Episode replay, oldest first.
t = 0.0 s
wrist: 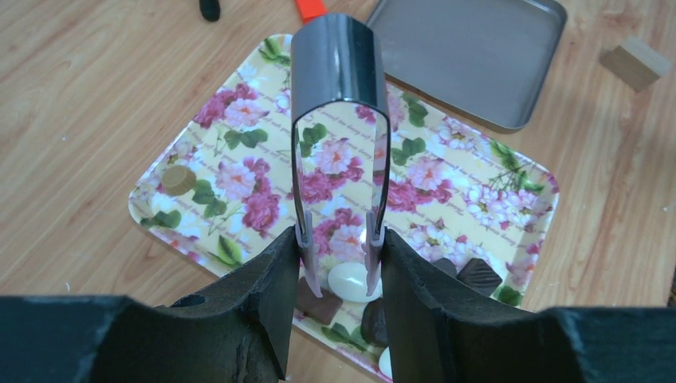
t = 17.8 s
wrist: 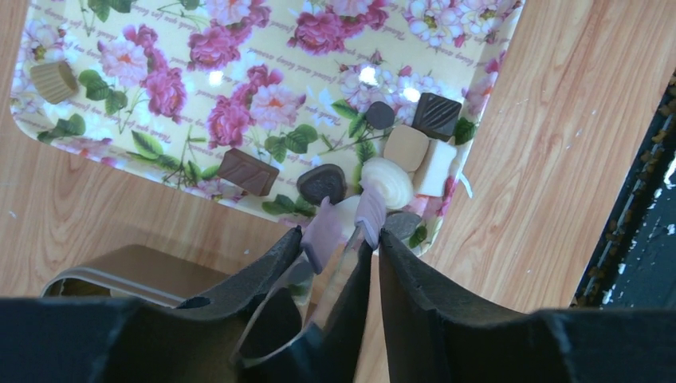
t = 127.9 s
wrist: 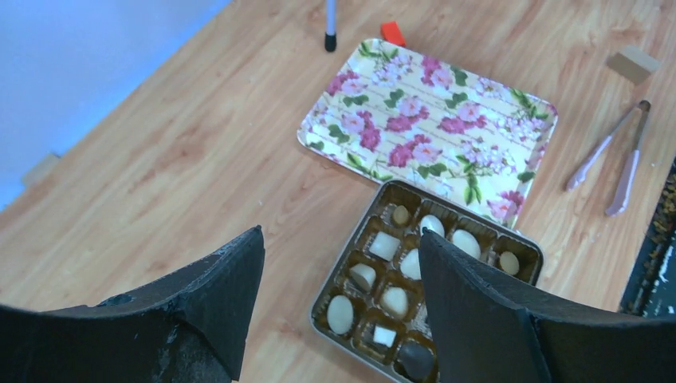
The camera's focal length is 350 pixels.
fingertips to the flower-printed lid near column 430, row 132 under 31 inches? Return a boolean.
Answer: true
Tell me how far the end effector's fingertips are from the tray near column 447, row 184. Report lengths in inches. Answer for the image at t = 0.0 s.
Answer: around 6.9 inches
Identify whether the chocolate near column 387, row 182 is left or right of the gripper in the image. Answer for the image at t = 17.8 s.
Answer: right
